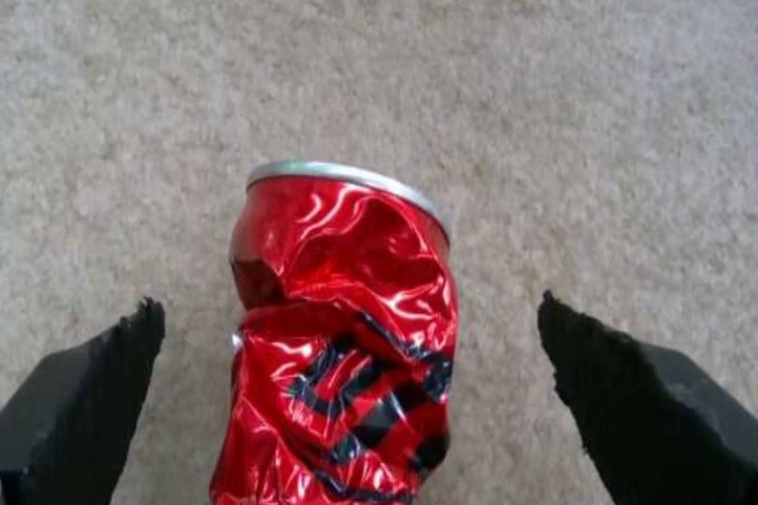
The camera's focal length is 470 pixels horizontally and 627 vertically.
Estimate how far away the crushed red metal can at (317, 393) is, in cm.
10.1
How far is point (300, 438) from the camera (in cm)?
8.9
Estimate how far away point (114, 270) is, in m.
0.142
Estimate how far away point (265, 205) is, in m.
0.106
